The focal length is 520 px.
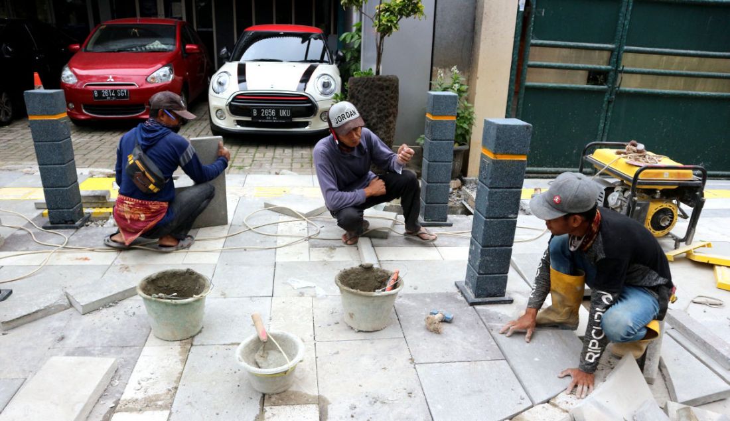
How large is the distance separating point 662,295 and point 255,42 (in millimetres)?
8247

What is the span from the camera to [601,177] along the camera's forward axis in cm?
601

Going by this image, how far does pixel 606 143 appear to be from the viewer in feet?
18.0

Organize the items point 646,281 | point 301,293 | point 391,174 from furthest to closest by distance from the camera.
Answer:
point 391,174 → point 301,293 → point 646,281

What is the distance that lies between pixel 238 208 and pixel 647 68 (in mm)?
6089

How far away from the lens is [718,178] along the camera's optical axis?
8172mm

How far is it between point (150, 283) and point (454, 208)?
4214 mm

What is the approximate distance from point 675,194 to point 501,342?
2.76 m

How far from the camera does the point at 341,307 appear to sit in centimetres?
394

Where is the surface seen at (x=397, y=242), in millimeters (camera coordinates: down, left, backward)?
(312, -325, -5191)

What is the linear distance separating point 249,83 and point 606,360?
6790 millimetres

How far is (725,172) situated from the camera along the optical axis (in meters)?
8.12

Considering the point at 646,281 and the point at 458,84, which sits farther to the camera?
the point at 458,84

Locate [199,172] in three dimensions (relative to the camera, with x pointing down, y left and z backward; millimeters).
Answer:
(-341, 1507, -4773)

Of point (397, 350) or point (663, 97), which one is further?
point (663, 97)

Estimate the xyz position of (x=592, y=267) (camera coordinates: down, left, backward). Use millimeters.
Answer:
(346, -1376, -3164)

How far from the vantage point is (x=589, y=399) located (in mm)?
2750

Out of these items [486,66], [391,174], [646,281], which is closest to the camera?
[646,281]

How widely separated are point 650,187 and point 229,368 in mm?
4051

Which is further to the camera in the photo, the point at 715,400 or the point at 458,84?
the point at 458,84

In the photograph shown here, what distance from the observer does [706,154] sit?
801 centimetres

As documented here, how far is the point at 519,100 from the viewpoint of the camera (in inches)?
289

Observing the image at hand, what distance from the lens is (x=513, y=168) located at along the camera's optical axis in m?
3.69
